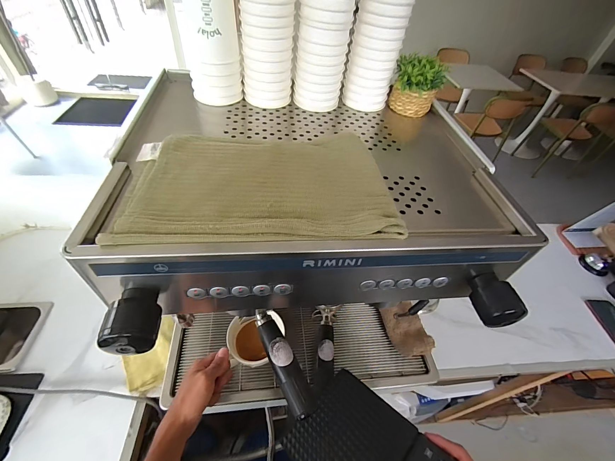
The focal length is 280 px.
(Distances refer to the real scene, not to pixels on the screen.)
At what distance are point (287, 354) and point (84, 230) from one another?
0.274 m

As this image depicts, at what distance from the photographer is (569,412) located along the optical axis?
49.71 inches

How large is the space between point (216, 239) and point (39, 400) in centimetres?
60.0

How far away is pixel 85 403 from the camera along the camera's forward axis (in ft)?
1.823

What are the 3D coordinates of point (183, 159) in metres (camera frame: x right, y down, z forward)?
(-0.160, -0.091, 0.367)

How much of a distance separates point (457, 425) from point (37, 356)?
1.544 meters

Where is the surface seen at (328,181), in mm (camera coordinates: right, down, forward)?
(27, -63, 366)

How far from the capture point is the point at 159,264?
0.281 meters

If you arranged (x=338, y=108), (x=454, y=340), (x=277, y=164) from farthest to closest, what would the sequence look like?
(x=454, y=340)
(x=338, y=108)
(x=277, y=164)

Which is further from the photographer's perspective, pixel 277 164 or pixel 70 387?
pixel 70 387

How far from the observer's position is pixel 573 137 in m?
2.003

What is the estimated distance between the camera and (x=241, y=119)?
47.9 cm

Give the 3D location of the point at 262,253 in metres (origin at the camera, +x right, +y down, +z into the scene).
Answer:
(-0.047, 0.024, 0.294)

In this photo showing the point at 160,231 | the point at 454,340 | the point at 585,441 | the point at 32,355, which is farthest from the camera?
the point at 585,441

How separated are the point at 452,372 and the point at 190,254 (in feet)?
2.552

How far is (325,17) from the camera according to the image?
44.0cm

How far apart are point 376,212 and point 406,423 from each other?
0.944ft

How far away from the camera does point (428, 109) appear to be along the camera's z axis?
53.2 cm

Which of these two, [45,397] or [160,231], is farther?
[45,397]

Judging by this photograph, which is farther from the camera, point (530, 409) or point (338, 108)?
point (530, 409)

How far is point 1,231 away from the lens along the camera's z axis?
768 mm

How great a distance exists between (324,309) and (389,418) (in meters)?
0.221

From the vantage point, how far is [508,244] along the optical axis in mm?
339
